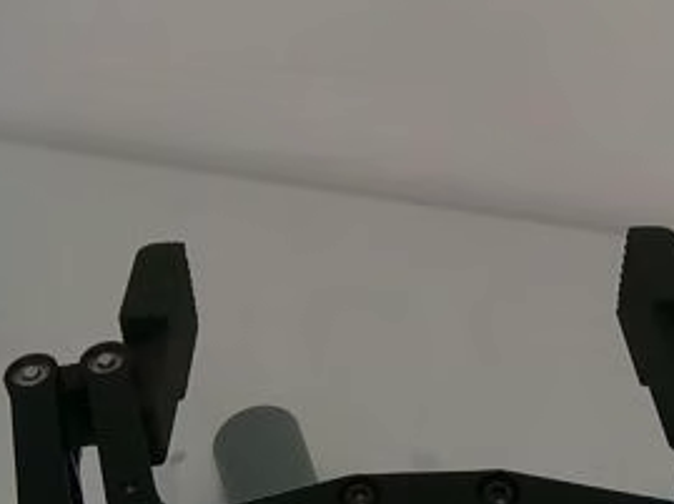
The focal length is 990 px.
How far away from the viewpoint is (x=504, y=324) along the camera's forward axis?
1.265ft

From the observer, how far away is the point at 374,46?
41.4cm

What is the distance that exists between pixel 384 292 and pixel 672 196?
0.451 ft

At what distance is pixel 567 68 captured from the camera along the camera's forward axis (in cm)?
40.1

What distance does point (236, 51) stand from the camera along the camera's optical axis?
43.0 centimetres

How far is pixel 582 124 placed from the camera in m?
0.414

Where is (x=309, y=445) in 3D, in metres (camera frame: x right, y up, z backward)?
(-0.009, -0.064, -0.339)

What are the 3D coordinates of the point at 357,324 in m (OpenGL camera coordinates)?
(0.008, -0.027, -0.384)

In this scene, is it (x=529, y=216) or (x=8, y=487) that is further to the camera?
(x=529, y=216)

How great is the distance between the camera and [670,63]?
15.37 inches

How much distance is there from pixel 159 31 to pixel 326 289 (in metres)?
0.139

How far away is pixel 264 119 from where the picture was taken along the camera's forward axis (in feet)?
1.472

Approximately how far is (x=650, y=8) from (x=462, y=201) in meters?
0.122

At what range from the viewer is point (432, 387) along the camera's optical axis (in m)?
0.359

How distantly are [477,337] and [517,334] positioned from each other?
1.6cm

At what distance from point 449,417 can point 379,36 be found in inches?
6.38

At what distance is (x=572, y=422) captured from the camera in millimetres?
348

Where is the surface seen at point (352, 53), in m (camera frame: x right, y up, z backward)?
(0.006, 0.085, -0.418)

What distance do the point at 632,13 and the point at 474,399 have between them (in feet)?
0.538

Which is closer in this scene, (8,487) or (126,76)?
(8,487)
